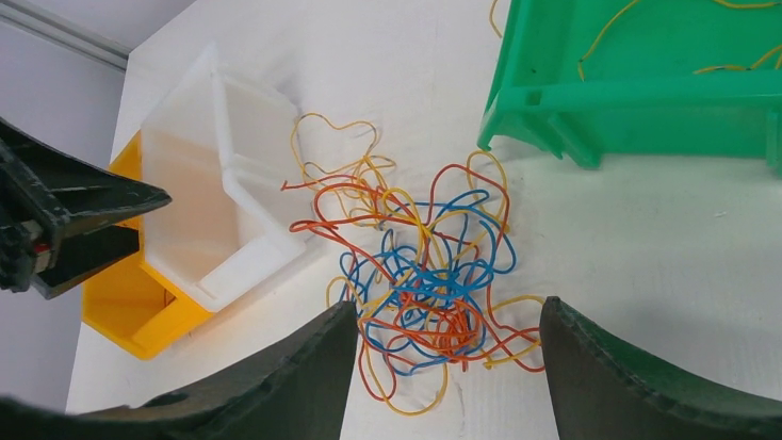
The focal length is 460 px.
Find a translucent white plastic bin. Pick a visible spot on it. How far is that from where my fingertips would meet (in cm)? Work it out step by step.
Where the fingertips would meet: pixel (448, 308), depth ≈ 14.9 cm
Translucent white plastic bin: pixel (201, 152), depth ≈ 44.2 cm
Forward = object depth - fingertip depth = 44.2 - 14.9 = 29.3 cm
Right of the fingertips ≈ -24.1 cm
Down from the fingertips ≈ -11.5 cm
Distance = √(forward² + right² + down²) = √(29.3² + (-24.1)² + (-11.5)²) = 39.6 cm
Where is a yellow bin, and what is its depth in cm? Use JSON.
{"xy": [140, 310], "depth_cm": 44.3}
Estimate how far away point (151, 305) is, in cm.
45.3
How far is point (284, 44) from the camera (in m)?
0.46
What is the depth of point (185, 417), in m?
0.06
